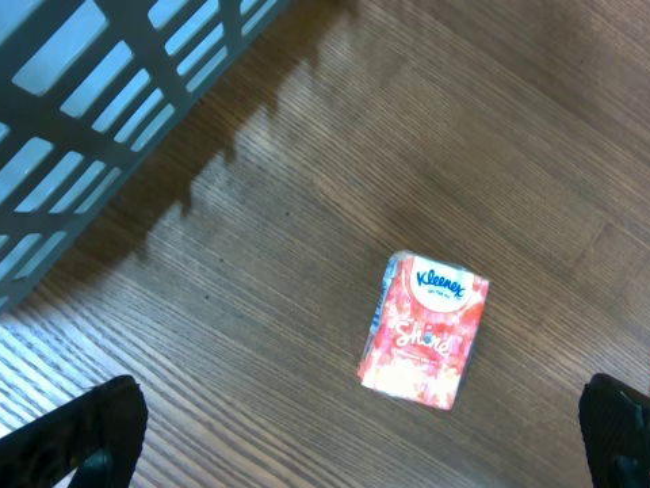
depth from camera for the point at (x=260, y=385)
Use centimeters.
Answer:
25.5
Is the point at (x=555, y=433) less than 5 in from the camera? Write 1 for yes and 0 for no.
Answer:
0
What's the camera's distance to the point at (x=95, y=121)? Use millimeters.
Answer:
155
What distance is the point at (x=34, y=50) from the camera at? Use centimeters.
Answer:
11.0
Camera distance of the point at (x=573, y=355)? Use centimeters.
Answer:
26.3
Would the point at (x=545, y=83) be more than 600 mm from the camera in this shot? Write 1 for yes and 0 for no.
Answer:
0
